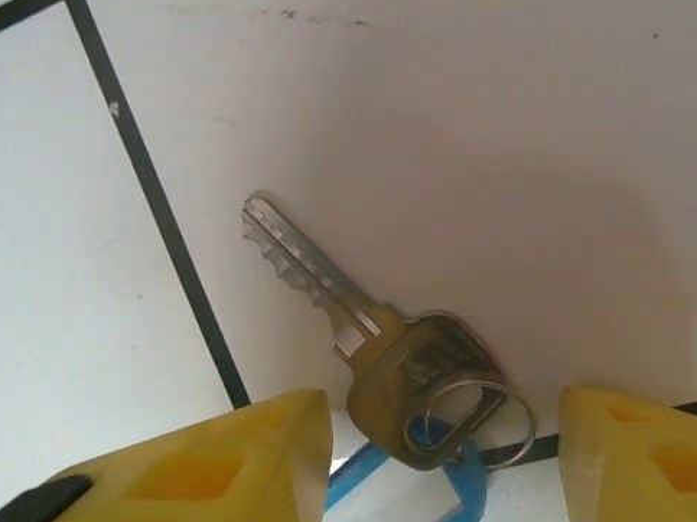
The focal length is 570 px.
Q1. gripper close to the brass-coloured key at (381, 338): should it move right or left to back off?
A1. Right.

Q2. Gripper fingertips to the blue tag at (446, 505), straight line: more than 0.007m?
A2. Yes.

Q3. Going by the picture alone, is the brass-coloured key at (381, 338) up or down from the blue tag at (446, 505)? One word.
A3. Up.

